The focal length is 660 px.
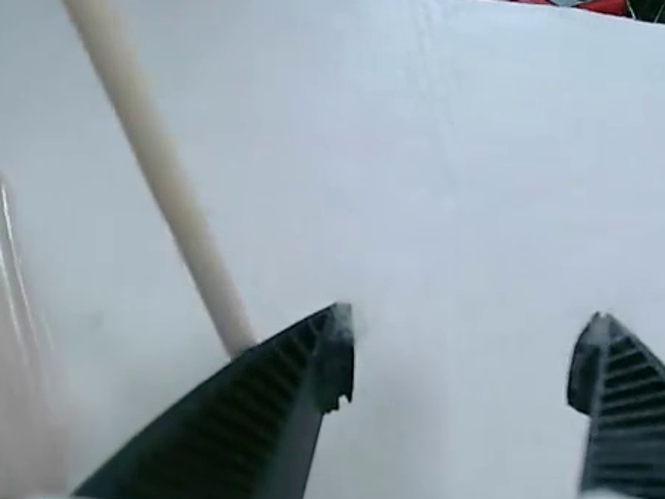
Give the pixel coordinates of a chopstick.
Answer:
(124, 84)

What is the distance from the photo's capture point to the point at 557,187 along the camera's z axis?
0.207 meters

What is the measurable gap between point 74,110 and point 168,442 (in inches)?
5.64

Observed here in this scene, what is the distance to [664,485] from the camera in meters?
0.084

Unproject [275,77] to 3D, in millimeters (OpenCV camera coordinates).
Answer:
(-20, -59, 226)

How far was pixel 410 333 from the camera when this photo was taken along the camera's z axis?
168mm

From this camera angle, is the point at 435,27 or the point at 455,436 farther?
the point at 435,27

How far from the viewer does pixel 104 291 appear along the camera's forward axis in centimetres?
16.8

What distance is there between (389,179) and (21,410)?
11.3 cm

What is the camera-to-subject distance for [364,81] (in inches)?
9.04

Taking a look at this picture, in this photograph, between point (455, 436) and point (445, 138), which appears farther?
point (445, 138)

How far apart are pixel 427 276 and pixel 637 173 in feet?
0.288

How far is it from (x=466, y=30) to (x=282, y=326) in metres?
0.154

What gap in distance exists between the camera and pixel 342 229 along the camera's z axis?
18.7cm

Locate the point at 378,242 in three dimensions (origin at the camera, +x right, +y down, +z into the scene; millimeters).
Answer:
(13, -2, 186)

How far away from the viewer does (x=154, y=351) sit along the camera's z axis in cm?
15.9

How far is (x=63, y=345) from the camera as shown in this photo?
159 millimetres
